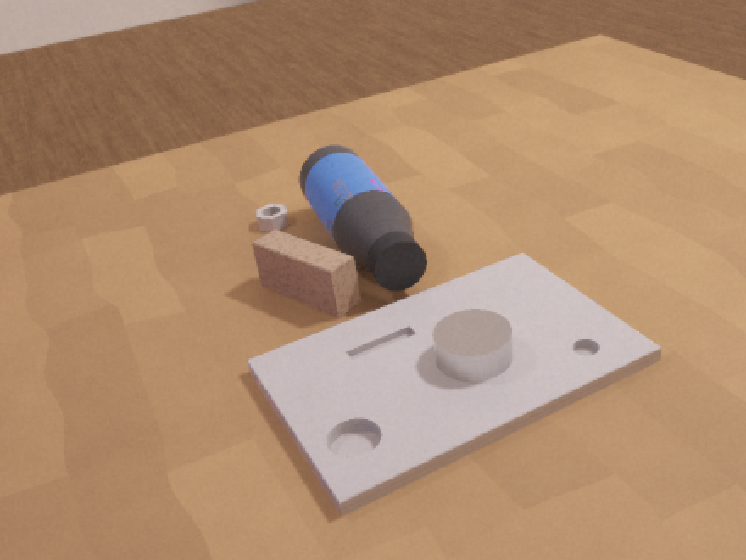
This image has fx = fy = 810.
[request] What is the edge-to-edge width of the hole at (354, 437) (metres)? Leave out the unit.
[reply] 0.024
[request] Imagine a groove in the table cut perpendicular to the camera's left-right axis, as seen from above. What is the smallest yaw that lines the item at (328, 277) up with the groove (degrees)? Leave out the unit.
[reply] 44
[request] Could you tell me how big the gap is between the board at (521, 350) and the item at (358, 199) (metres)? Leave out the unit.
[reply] 0.007
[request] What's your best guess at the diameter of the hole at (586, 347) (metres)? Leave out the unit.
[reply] 0.013
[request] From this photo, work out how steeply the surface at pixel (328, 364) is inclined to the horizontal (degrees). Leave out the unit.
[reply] 0
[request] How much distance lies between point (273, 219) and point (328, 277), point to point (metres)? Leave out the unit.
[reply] 0.117
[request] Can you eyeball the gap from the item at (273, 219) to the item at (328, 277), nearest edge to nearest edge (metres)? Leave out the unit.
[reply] 0.055
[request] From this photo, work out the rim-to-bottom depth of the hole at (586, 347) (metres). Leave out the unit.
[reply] 0.005
